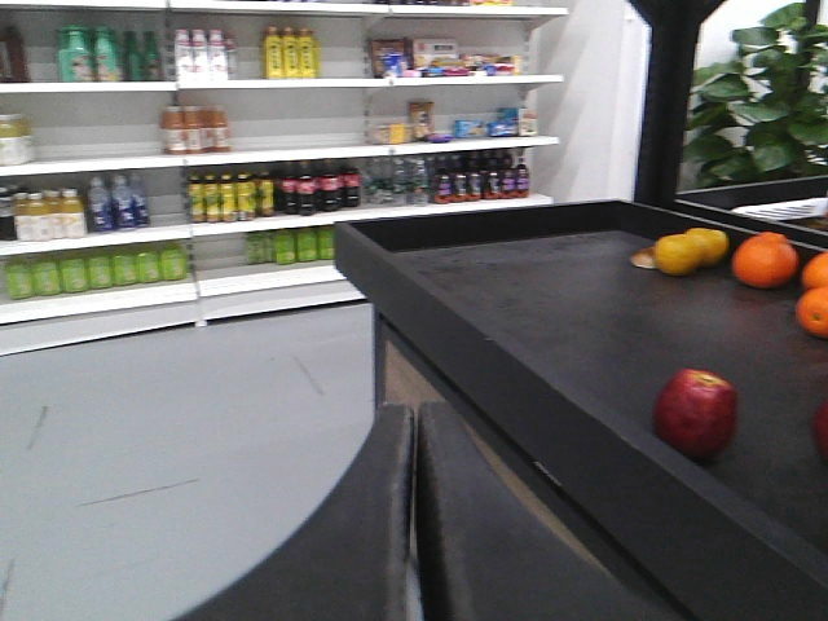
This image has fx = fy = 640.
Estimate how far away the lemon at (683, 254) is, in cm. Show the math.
Actual span ≈ 8.4 cm
Opposite edges: (655, 254), (703, 254)
Apparent span = 703 − 655 = 48 px
Distance = focal length × actual span / apparent span = 640 × 8.4 / 48 = 112.0 cm
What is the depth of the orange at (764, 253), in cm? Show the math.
Actual span ≈ 9.6 cm
Opposite edges: (764, 232), (764, 287)
Apparent span = 287 − 232 = 55 px
Distance = focal length × actual span / apparent span = 640 × 9.6 / 55 = 111.7 cm
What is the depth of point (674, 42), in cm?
137.5
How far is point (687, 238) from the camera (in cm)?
117.2
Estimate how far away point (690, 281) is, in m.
1.138
